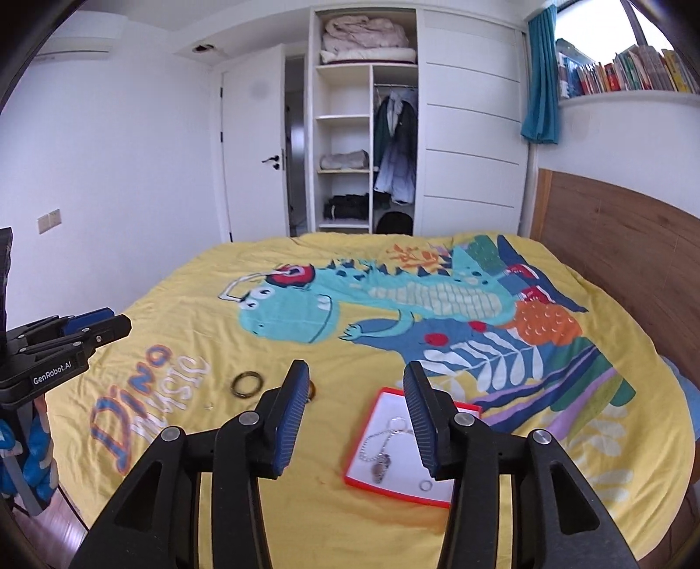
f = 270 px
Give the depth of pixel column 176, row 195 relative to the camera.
Around 68.6 inches.
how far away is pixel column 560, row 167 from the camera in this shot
Around 40.3 inches.
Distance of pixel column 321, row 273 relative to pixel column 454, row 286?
Around 19.6 inches.
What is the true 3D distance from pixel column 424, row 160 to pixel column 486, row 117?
Around 20.6 inches.
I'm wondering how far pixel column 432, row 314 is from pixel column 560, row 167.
Around 47.0 inches.
